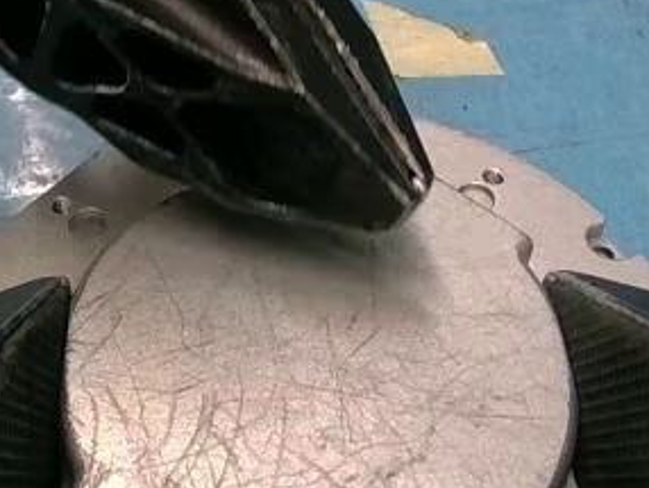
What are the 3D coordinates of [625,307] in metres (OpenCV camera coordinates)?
(0.029, 0.006, 0.092)

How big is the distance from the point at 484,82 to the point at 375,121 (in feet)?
0.378

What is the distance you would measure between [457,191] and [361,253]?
0.021m

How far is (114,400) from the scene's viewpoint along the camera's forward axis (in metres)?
0.090

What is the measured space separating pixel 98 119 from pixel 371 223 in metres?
0.030

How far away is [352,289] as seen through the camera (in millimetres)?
101

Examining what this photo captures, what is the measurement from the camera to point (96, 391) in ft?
0.296

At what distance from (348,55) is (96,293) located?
1.49 inches

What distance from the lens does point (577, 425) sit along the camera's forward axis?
9.5 cm

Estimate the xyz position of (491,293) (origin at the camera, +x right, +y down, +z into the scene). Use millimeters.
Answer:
(18, 6, 103)

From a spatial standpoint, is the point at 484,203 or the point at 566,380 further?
the point at 484,203

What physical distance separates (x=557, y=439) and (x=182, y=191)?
0.165 ft

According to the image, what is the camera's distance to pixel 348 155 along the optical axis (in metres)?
0.088

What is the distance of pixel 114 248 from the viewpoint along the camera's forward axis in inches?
4.05

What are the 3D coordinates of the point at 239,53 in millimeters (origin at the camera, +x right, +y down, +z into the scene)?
(-8, -18, 84)

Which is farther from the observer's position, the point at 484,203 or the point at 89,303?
the point at 484,203

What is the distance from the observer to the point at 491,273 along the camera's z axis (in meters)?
0.105

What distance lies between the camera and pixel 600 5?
0.223 metres

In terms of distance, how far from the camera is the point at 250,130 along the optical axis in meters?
0.090
